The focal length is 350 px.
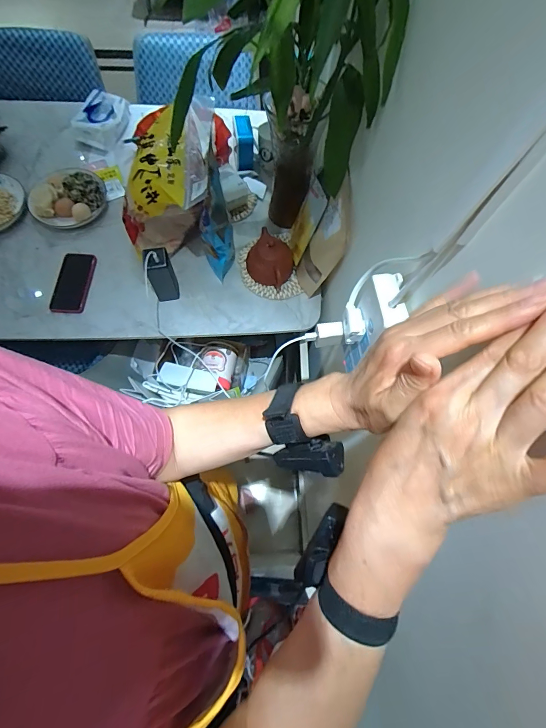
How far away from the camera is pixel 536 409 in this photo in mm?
179

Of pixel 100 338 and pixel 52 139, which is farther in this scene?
pixel 52 139

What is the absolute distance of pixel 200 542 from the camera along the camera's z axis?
14.73 inches

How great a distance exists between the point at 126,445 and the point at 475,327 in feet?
0.937

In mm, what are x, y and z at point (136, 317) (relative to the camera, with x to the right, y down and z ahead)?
(-317, -108, 812)

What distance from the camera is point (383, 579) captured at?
22.4 cm

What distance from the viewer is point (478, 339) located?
21.9 cm

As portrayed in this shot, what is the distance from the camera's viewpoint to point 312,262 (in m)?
0.771

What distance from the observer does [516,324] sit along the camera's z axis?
0.207 metres

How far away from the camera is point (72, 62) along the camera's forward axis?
41.64 inches

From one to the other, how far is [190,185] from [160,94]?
699mm

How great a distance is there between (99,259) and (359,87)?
668 mm

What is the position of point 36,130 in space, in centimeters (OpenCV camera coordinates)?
(-69.4, -68.5, 102.4)

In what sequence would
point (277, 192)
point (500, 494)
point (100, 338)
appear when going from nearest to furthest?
point (500, 494) → point (100, 338) → point (277, 192)

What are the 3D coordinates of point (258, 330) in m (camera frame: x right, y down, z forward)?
(-0.034, -0.079, 0.818)

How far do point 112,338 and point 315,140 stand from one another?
0.605 m

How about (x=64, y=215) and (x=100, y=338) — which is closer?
(x=100, y=338)

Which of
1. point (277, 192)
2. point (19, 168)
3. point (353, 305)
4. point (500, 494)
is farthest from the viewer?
point (19, 168)

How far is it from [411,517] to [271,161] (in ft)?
3.218

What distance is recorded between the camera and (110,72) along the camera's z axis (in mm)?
2033

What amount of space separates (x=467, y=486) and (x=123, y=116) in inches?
48.91

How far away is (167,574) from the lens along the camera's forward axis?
28.2 cm

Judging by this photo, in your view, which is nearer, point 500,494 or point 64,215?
point 500,494
